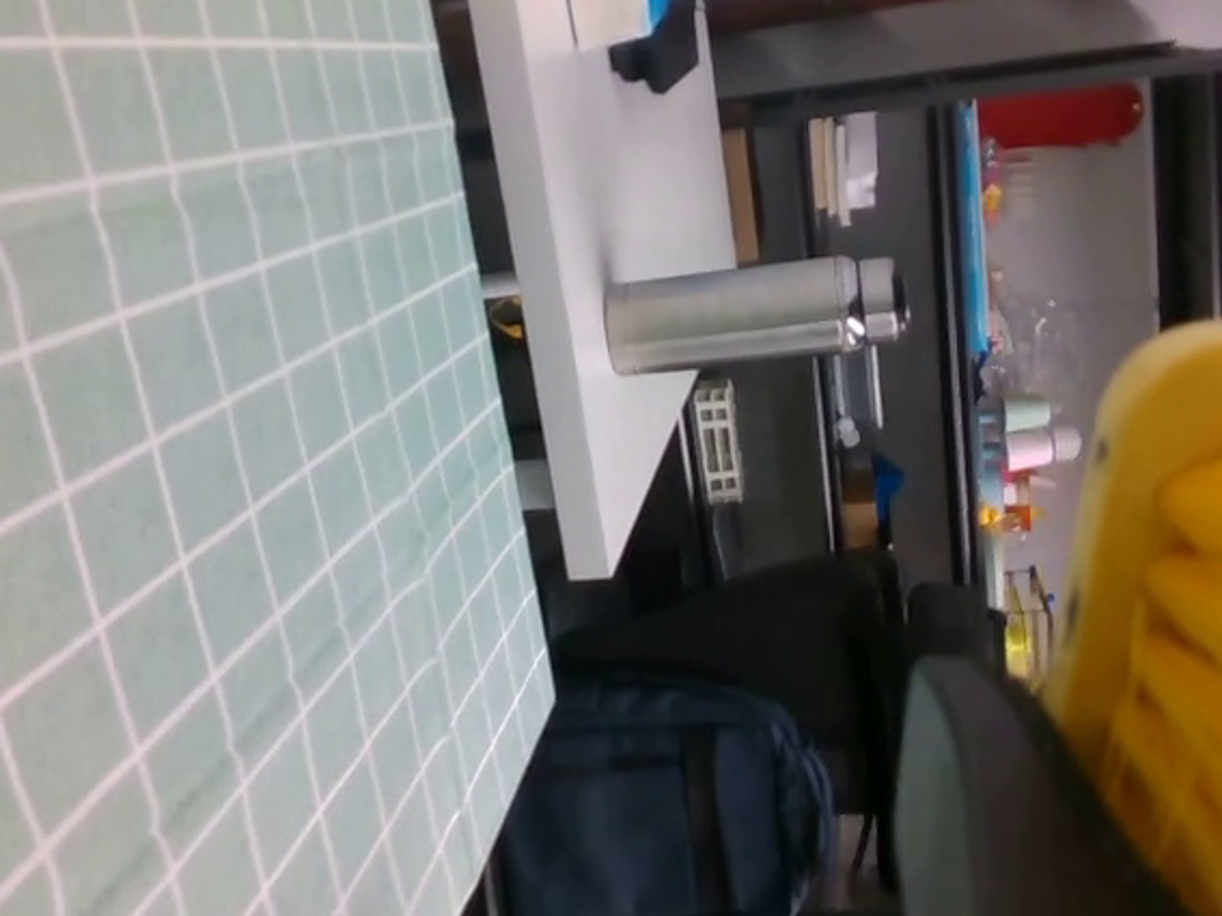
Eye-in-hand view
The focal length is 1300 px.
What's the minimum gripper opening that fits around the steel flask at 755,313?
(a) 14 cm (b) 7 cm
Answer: (b) 7 cm
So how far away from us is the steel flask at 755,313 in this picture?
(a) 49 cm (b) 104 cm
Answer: (b) 104 cm
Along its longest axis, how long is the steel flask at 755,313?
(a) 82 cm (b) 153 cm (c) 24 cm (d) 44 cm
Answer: (c) 24 cm
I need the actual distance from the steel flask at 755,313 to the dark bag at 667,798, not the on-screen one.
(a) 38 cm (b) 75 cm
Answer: (b) 75 cm
